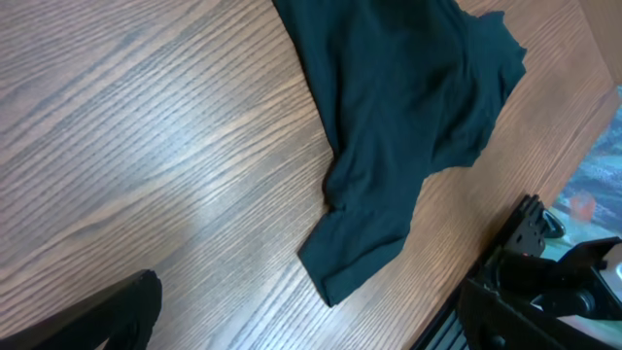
To line the hand up with the fabric near column 413, row 67, how far left or right, and how far up or down?
(A) right: 143 millimeters, up: 13 millimeters
(B) left: 143 millimeters, up: 13 millimeters
A
Would a 710 millimeters advance of the TCP along its approach vector fall short of the fabric near column 413, row 67?
(A) Yes
(B) No
B
